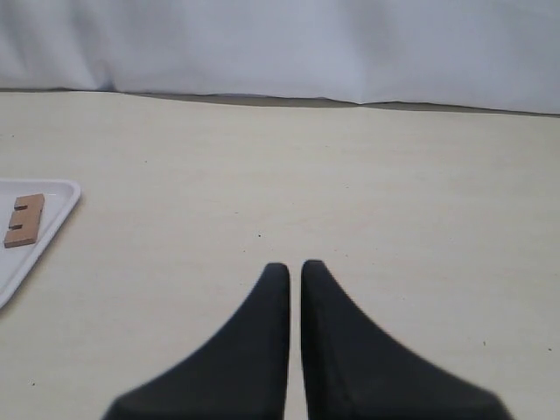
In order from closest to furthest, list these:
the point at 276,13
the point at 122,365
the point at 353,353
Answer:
the point at 353,353, the point at 122,365, the point at 276,13

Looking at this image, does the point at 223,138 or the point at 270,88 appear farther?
the point at 270,88

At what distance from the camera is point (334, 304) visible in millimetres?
90

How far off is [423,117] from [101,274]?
1.623 feet

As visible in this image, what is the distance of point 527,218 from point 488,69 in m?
0.276

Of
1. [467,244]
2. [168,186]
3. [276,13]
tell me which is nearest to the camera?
[467,244]

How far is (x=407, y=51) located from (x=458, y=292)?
1.273ft

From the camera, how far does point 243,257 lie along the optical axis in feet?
1.284

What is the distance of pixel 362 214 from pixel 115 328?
10.01 inches

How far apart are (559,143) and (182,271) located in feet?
1.710

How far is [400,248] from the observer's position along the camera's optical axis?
1.327ft

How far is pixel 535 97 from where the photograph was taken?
0.646 metres

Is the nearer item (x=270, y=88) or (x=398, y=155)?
(x=398, y=155)

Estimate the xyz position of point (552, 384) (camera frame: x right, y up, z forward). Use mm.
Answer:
(186, -130, 295)

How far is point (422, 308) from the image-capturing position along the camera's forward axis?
1.140 ft

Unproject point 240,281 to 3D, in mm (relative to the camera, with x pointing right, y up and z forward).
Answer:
(-33, -76, 368)

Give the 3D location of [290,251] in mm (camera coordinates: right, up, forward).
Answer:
(11, -55, 399)

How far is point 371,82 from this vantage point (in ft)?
2.147

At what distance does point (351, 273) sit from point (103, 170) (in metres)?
0.317

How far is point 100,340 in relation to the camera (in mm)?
319

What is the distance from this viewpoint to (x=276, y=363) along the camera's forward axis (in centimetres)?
6.8

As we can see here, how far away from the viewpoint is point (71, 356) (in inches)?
12.11
